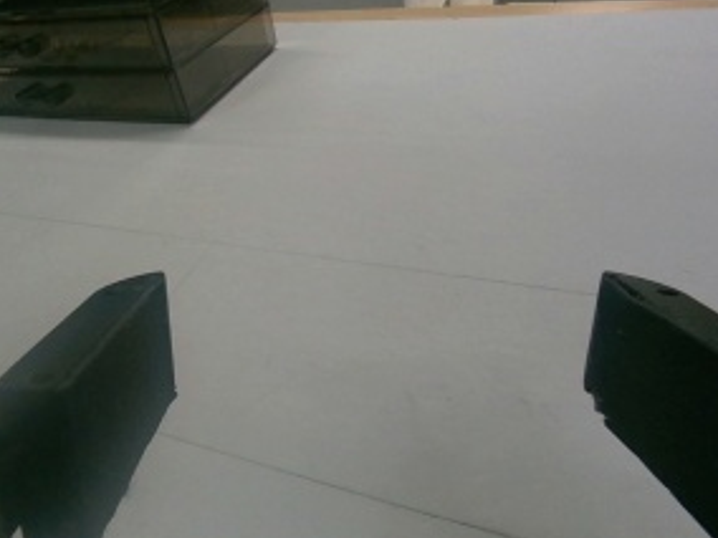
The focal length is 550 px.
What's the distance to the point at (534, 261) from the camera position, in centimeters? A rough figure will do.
22 cm.

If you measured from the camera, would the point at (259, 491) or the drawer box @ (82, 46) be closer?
The point at (259, 491).

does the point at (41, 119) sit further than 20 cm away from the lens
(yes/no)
Yes.

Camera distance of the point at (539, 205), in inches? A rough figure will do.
10 in.

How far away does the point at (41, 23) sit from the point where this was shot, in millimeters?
328 mm.

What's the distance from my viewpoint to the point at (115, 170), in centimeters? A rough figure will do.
31 cm.

